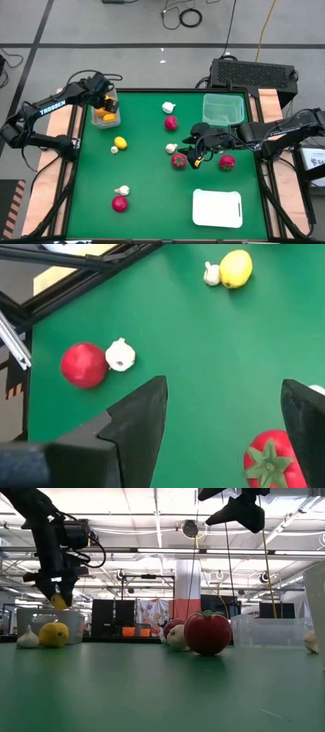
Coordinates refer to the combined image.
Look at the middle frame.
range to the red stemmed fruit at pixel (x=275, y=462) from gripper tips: 163 millimetres
